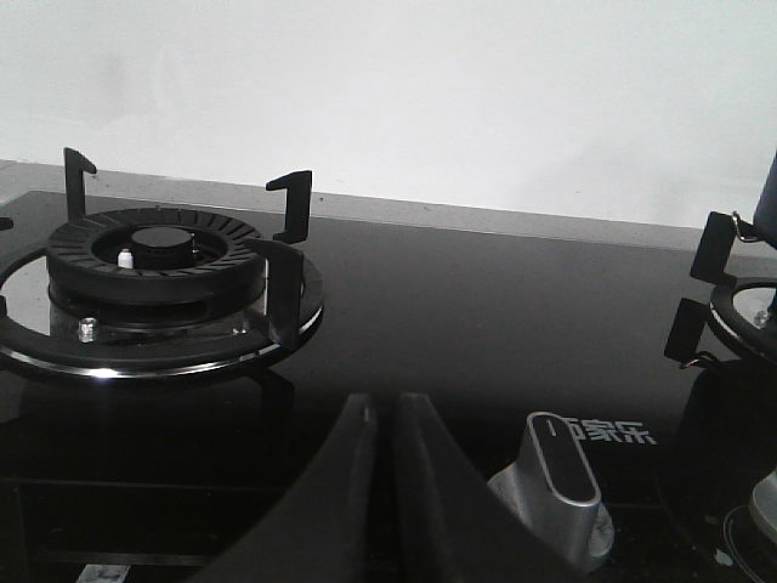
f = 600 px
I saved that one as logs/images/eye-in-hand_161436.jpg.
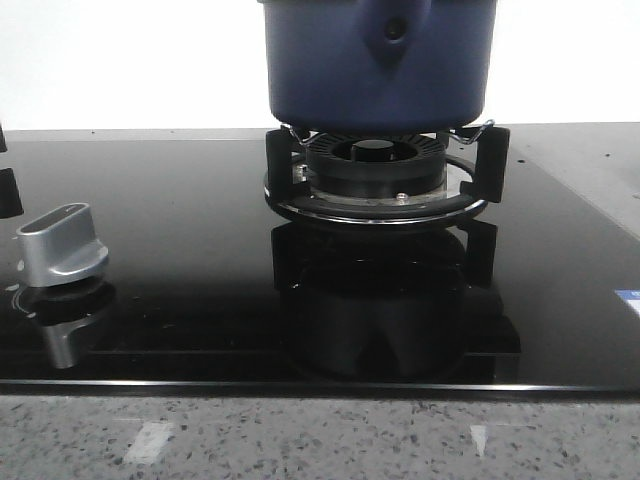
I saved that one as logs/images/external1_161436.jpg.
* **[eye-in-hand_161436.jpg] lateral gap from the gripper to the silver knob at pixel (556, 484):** right 0.050m
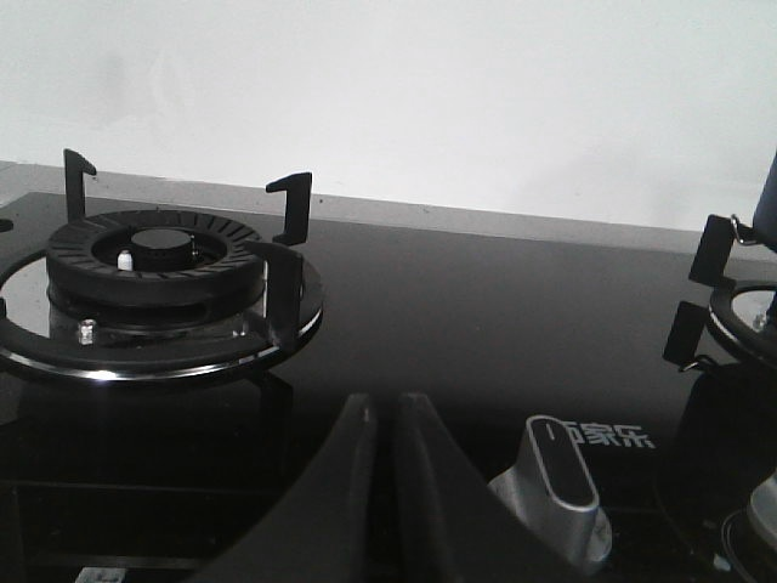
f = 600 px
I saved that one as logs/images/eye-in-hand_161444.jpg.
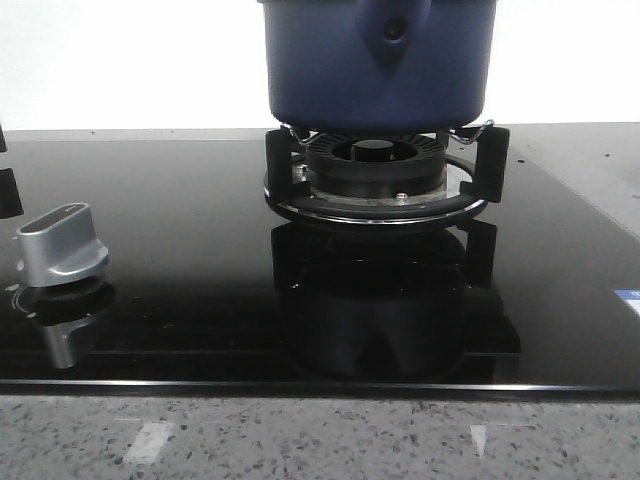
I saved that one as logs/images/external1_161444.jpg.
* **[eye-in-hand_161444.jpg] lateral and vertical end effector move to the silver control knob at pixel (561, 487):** right 0.052m; down 0.051m
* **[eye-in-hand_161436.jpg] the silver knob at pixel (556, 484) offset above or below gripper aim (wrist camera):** down 0.050m
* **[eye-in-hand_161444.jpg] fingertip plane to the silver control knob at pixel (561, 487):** 0.045m
